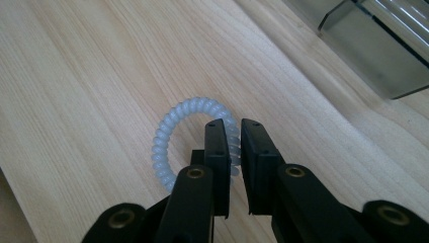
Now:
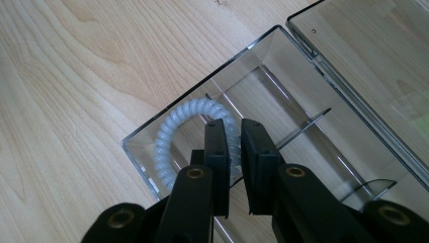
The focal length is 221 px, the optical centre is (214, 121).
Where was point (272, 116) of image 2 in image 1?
out of view
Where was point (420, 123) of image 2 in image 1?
out of view
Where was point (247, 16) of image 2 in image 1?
out of view
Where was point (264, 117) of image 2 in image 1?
out of view
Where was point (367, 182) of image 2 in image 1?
out of view
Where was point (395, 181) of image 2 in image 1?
out of view
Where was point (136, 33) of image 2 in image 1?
out of view
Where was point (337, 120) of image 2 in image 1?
out of view
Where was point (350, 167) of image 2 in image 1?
out of view
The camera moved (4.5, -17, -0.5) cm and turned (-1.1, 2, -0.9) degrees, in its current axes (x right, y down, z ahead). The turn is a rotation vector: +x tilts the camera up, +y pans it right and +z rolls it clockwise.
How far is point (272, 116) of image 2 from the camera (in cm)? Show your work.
In image 1: out of view, so can't triangulate
Depth by eye ≈ 17.2 cm
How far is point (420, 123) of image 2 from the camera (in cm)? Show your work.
In image 1: out of view, so can't triangulate
Depth by eye ≈ 16.3 cm
